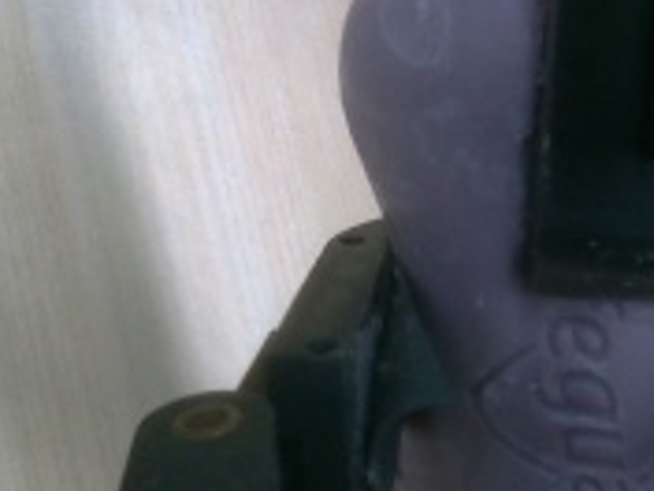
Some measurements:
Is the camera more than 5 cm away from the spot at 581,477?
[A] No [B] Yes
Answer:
B
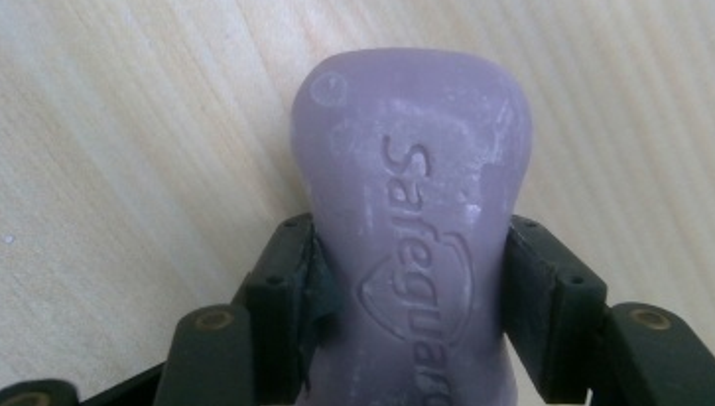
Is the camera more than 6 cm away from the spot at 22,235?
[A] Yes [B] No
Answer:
A
